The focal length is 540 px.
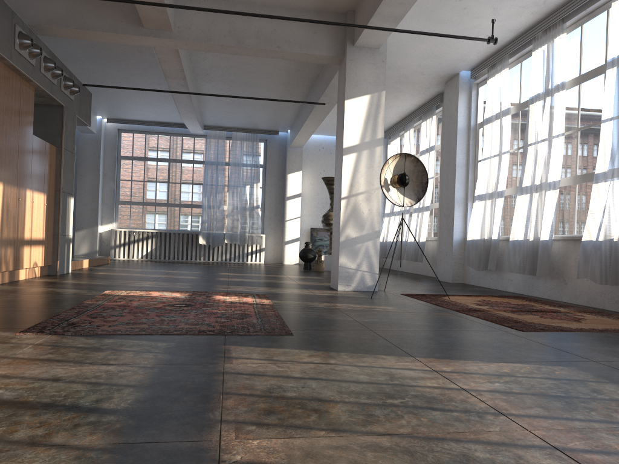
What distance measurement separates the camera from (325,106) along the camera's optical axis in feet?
35.9

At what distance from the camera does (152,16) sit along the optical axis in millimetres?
6797

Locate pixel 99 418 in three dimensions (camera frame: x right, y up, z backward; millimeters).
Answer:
(-831, -626, -1911)

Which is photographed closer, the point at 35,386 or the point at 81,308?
the point at 35,386

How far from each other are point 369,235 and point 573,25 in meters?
3.96

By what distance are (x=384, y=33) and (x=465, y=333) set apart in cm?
459

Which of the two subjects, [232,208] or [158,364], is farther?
[232,208]

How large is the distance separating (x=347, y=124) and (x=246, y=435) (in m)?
6.24

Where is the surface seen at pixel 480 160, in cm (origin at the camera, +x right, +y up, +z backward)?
(272, 154, -986)

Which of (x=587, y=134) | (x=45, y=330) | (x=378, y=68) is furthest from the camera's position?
(x=378, y=68)

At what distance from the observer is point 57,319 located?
4.08 m

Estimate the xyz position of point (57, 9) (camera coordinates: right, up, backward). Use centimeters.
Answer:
(-360, 306, -701)

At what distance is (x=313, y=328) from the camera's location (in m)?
4.12

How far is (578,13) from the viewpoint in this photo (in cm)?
699

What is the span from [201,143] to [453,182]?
28.0 ft

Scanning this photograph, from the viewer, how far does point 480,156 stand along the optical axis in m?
9.89

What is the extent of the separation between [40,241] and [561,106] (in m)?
7.72

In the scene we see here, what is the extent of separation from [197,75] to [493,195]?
20.7 ft

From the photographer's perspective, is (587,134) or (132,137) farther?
(132,137)

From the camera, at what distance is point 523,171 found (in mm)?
8020

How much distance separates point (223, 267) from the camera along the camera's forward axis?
12.6 metres

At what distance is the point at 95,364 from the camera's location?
2714mm

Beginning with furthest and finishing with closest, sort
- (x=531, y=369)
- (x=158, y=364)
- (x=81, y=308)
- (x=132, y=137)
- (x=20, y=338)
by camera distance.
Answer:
1. (x=132, y=137)
2. (x=81, y=308)
3. (x=20, y=338)
4. (x=531, y=369)
5. (x=158, y=364)
